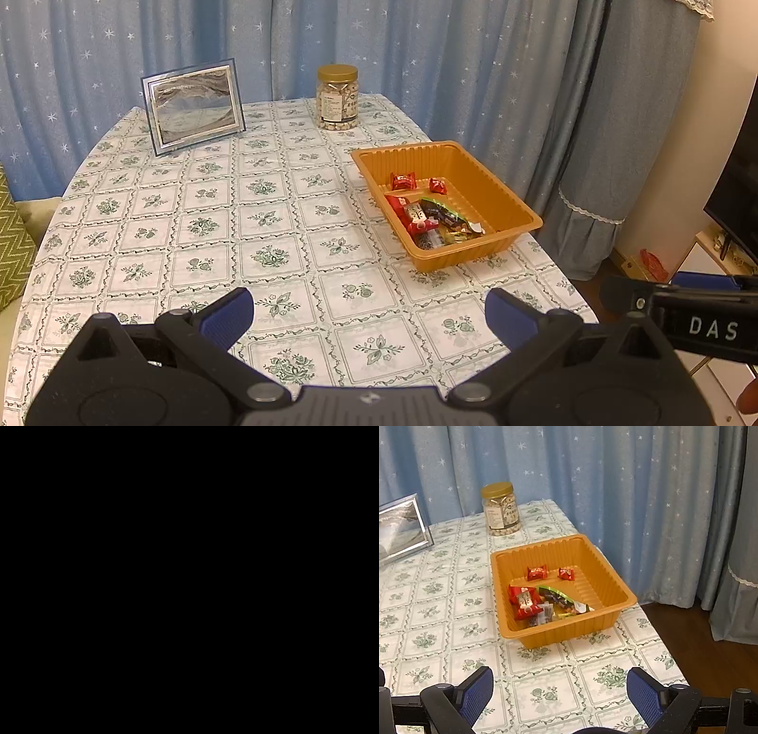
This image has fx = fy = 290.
1. Tell me how far into the scene the ribbed orange plastic tray at x=613, y=585 sits, measured from the camera. Report lengths in cm. Reply in plain English.
About 50.4 cm.
2. Say the depth of the spot at pixel x=681, y=514. Report lengths in cm. Reply in plain English.
The depth is 135.1 cm.
3. What's the camera depth reading for the spot at pixel x=607, y=594 in cm? Reply in plain English.
Approximately 52.9 cm.
4. Which of the spot at pixel x=756, y=522 and the spot at pixel x=553, y=596 is at the greater distance from the camera? Reply in plain English.
Looks like the spot at pixel x=756, y=522.
5. I'd like the distance from the camera to the spot at pixel x=592, y=498. Report lengths in cm. Reply in plain English.
It's about 120.2 cm away.
6. Which one's nearer, the spot at pixel x=656, y=505 or the spot at pixel x=382, y=591? Reply in plain English.
The spot at pixel x=382, y=591 is nearer the lens.
